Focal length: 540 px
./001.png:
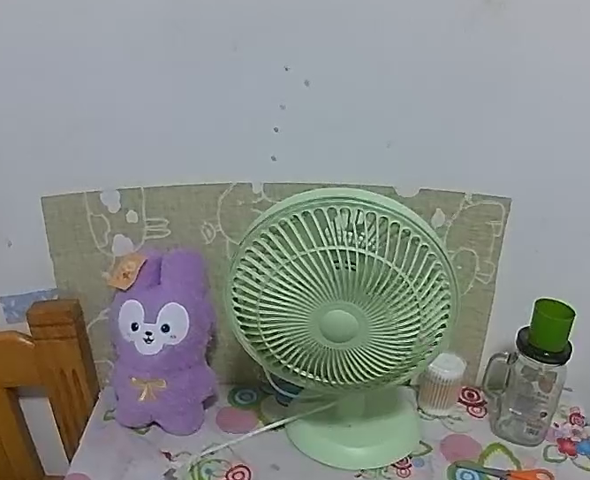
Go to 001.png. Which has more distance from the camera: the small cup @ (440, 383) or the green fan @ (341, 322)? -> the small cup
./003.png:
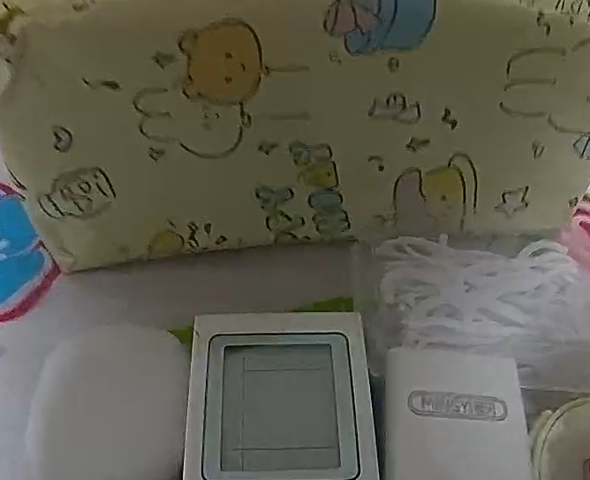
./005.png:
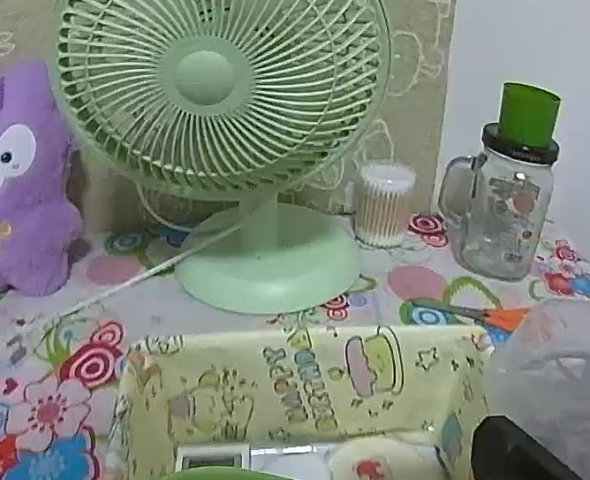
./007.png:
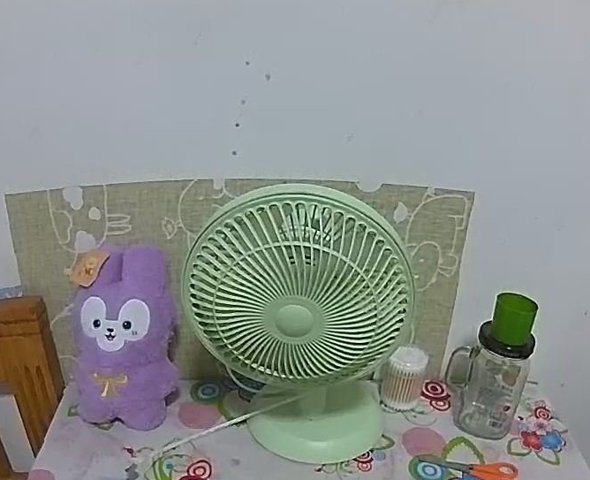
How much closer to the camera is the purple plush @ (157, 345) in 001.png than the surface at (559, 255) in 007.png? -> 0.101 m
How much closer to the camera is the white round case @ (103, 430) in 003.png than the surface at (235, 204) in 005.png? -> 0.464 m
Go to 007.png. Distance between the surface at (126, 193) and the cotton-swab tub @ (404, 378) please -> approx. 0.421 m
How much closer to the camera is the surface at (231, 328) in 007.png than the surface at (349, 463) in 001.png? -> 0.086 m
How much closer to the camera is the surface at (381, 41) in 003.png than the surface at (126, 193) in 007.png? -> 0.514 m
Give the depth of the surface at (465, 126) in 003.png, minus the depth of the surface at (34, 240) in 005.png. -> -0.299 m
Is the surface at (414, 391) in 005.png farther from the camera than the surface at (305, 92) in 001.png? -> no
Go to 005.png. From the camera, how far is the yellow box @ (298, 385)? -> approx. 0.290 m
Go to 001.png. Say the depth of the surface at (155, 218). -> approx. 0.665 m
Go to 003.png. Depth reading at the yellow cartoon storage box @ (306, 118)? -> approx. 0.148 m
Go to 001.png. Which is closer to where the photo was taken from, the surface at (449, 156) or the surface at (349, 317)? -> the surface at (349, 317)
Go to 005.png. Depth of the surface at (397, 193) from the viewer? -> approx. 0.518 m
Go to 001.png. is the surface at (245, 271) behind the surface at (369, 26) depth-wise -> no
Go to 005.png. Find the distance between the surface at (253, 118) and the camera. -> approx. 0.328 m
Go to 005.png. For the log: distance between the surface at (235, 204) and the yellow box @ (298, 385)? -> approx. 0.330 m
